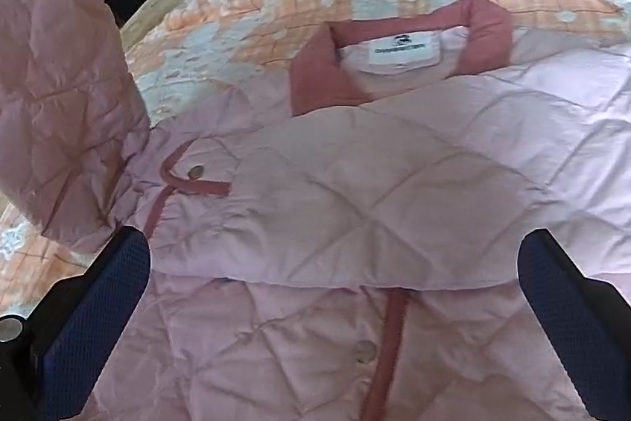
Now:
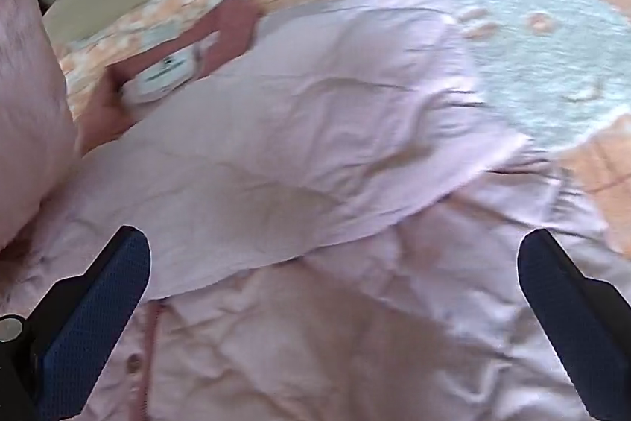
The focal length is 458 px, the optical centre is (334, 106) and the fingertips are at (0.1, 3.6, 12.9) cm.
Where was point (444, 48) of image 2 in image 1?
out of view
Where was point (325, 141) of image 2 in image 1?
[623, 178]
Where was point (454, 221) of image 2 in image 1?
out of view
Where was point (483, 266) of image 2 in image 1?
out of view
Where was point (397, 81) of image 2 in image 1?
out of view
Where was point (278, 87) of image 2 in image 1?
[569, 112]
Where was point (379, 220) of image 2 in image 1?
out of view
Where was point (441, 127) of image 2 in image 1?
out of view
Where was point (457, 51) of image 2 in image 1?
out of view
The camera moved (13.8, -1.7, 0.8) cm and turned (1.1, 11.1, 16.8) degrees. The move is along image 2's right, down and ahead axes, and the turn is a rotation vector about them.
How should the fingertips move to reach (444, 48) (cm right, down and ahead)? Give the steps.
In image 1: out of view, so can't triangulate
Estimated depth: about 27.0 cm
Right of the camera = (x - centre x) * depth / focal length = (444 - 334) * 27.0 / 458 = 6.5 cm
Down from the camera = (y - centre y) * depth / focal length = (48 - 106) * 27.0 / 458 = -3.4 cm
Offset = (right, down, depth) - fingertips = (6.5, -3.4, 27.0) - (0.1, 3.6, 12.9) = (6.4, -7.0, 14.1) cm
Would the fingertips close on that exact spot? no
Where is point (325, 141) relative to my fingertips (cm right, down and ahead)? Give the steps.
In image 1: (623, 178)
Lens distortion: too large to triangulate
Estimated depth: about 25.9 cm
Right of the camera = (x - centre x) * depth / focal length = (325 - 334) * 25.9 / 458 = -0.5 cm
Down from the camera = (y - centre y) * depth / focal length = (141 - 106) * 25.9 / 458 = 2.0 cm
Offset = (right, down, depth) - fingertips = (-0.5, 2.0, 25.9) - (0.1, 3.6, 12.9) = (-0.6, -1.6, 13.0) cm
Would the fingertips close on that exact spot? no
